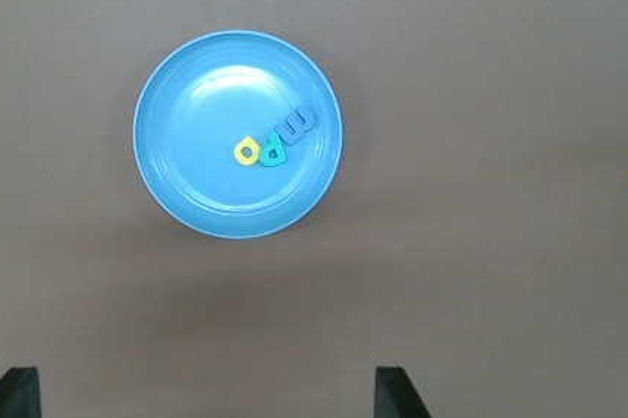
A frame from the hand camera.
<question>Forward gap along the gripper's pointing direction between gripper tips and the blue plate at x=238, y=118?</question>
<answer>Estimated 399 mm.</answer>
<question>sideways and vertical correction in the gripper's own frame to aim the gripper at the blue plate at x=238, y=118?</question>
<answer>The gripper should go 3 mm to the right and 73 mm up.</answer>
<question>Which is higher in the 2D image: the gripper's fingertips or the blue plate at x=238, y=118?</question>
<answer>The blue plate at x=238, y=118 is higher in the 2D image.</answer>
